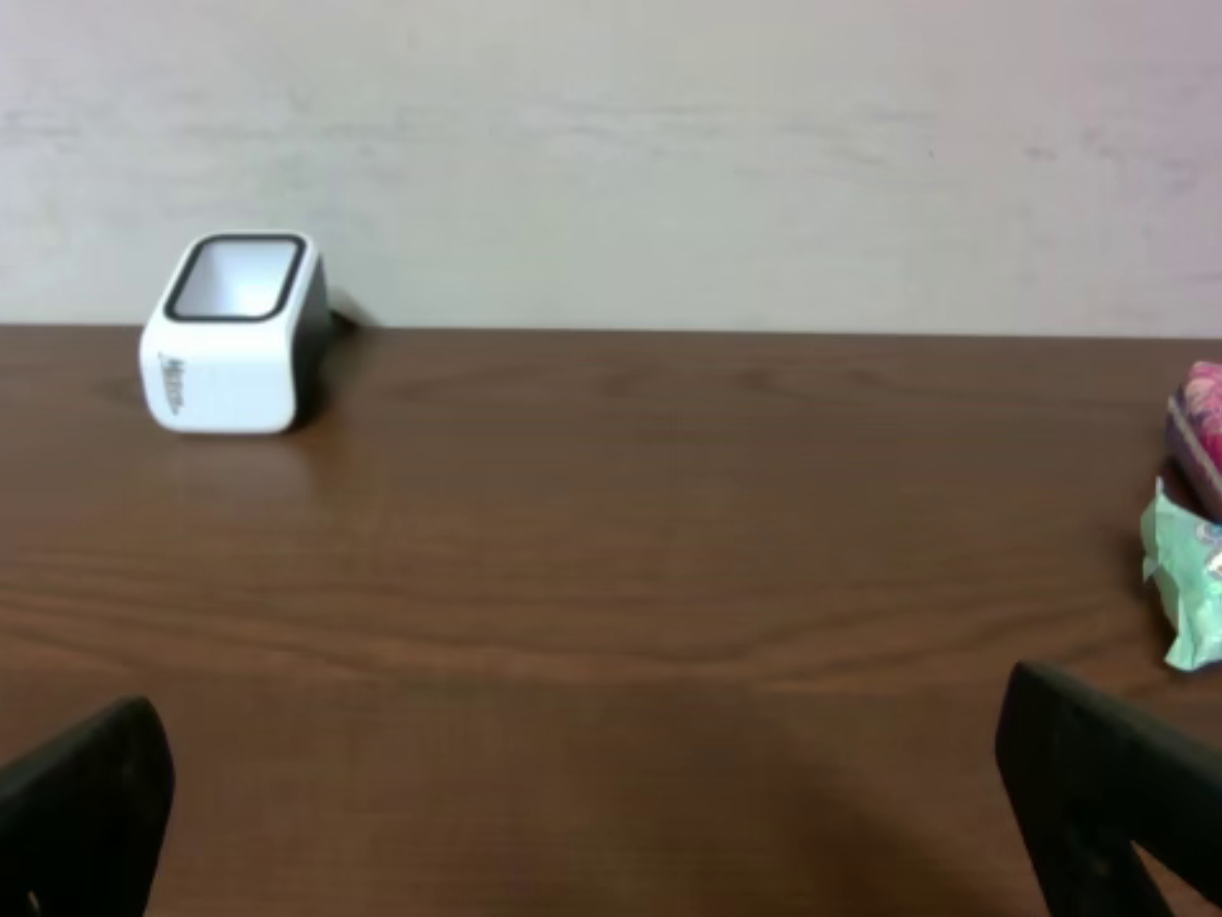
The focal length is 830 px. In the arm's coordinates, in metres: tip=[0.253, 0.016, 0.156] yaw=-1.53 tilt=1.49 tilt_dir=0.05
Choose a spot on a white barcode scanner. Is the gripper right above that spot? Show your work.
White barcode scanner: at (240, 329)
Going straight down, the gripper lands: below the picture
Offset right in the picture ≈ -0.183 m
Offset up in the picture ≈ 0.365 m
Picture right, in the arm's axes = (cos(yaw), sin(yaw)) = (cos(-1.53), sin(-1.53)) = (0.041, -0.999)
Picture up, in the arm's axes = (-sin(yaw), cos(yaw)) = (0.999, 0.041)
Move = offset right · picture right + offset up · picture up = -0.183 · (0.041, -0.999) + 0.365 · (0.999, 0.041) = (0.357, 0.198) m
Target = tip + move = (0.253, 0.016) + (0.357, 0.198) = (0.610, 0.214) m
Length of the move = √(0.357² + 0.198²) = 0.408 m
Lined up (within 0.02 m)? 0.408 ≥ 0.02, so no
